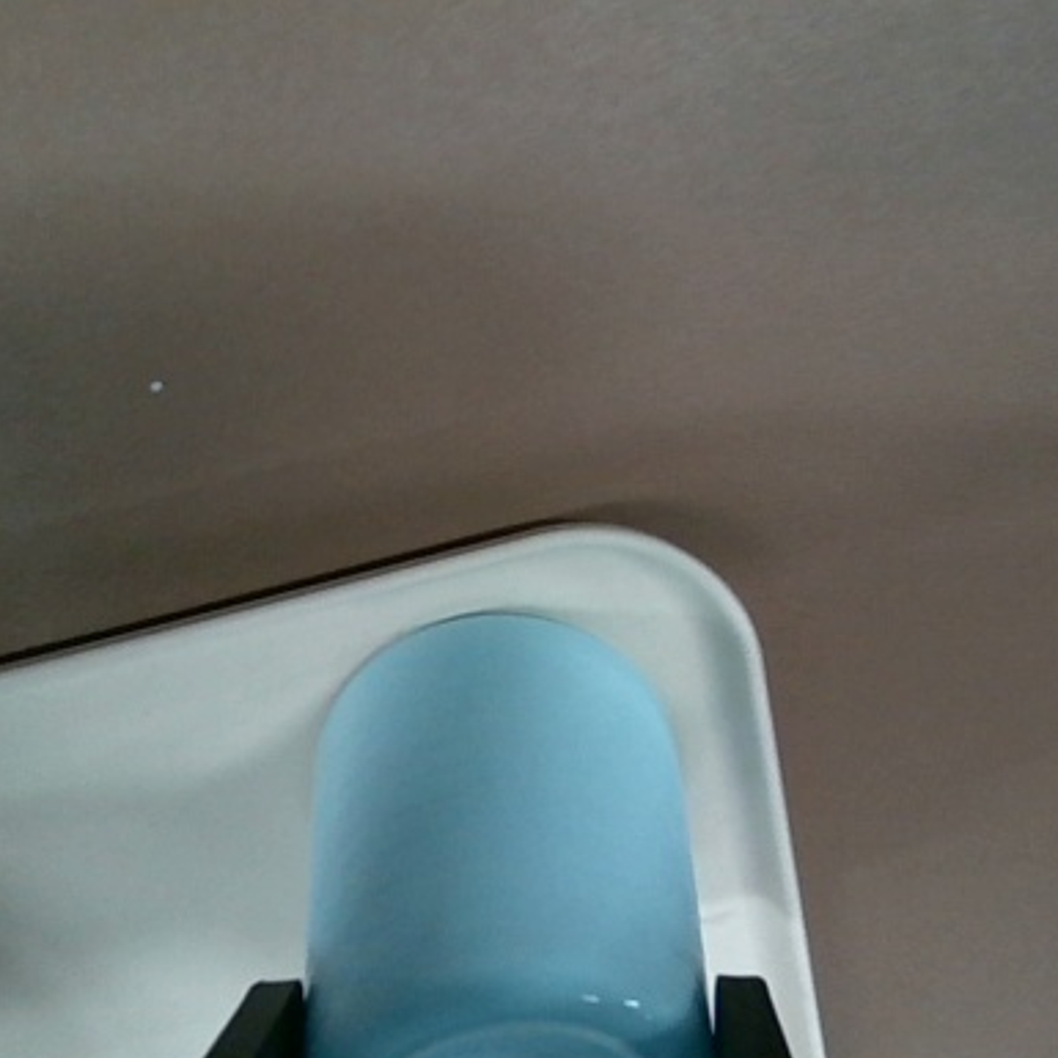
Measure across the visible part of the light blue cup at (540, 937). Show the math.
Physical size ~ 5.6 cm
Endpoints: (309, 937), (699, 937)
Size in the image = 699 - 309 = 390 px
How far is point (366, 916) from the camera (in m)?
0.147
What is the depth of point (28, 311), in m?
0.173
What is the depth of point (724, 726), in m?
0.219
